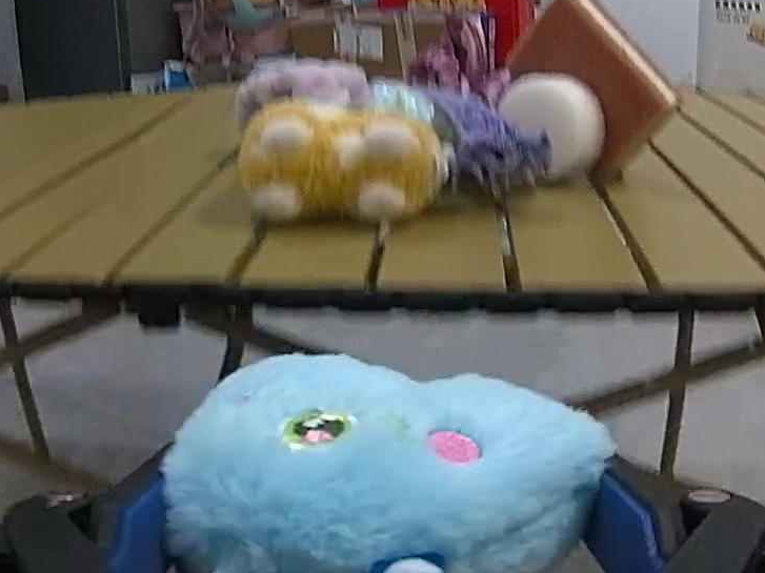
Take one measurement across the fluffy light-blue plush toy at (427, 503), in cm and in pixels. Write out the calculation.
Physical size: about 6.7 cm
Edges: (161, 464), (584, 527)
Size in pixels = sqrt((584 - 161)^2 + (527 - 464)^2) = 428 px
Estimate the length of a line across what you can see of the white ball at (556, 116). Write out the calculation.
Physical size: about 6.5 cm
Edges: (527, 74), (591, 167)
Size in pixels = sqrt((591 - 527)^2 + (167 - 74)^2) = 113 px
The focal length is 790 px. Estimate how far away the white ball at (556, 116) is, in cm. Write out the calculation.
Depth = focal length * physical size / size in pixels = 790 * 6.5 / 113 = 45.4 cm
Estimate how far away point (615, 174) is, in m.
0.463
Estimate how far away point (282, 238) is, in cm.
37.3
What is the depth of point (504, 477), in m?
0.113
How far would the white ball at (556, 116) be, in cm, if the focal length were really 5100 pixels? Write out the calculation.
Depth = focal length * physical size / size in pixels = 5100 * 6.5 / 113 = 293.4 cm
